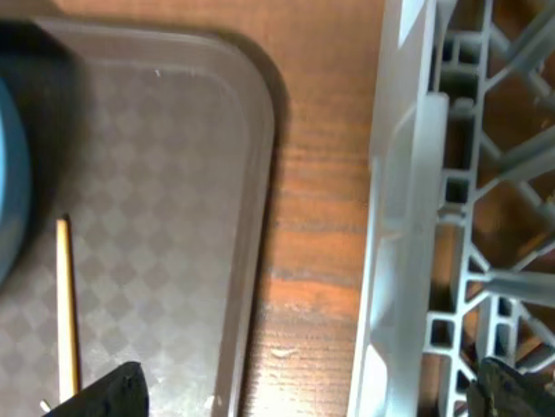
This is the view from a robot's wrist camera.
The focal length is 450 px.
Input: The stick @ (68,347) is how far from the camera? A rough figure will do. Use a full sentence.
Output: The stick @ (68,347) is at a depth of 23 cm.
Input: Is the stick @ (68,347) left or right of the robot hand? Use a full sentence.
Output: Horizontally, the stick @ (68,347) is offset from the gripper to the left.
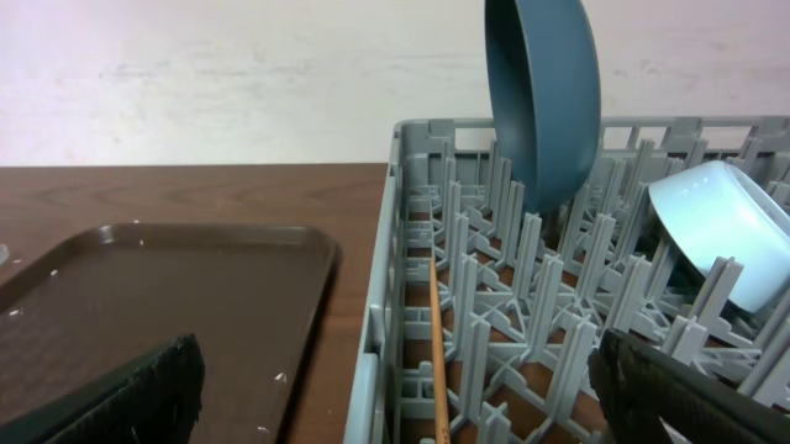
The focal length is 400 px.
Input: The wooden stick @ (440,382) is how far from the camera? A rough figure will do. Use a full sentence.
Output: The wooden stick @ (440,382) is at a depth of 25 cm.
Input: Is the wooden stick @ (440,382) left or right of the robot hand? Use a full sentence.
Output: Horizontally, the wooden stick @ (440,382) is offset from the gripper to the right.
